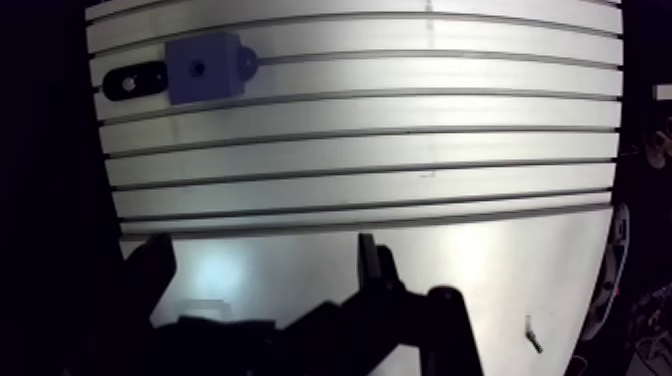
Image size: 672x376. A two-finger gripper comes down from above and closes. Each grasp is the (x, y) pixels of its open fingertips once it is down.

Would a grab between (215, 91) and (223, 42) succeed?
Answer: No

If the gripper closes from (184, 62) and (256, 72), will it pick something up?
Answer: No

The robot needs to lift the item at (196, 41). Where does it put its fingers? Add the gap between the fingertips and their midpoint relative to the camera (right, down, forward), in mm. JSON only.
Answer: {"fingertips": [[200, 32], [216, 102]], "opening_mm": 88, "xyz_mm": [-145, -153, 414]}

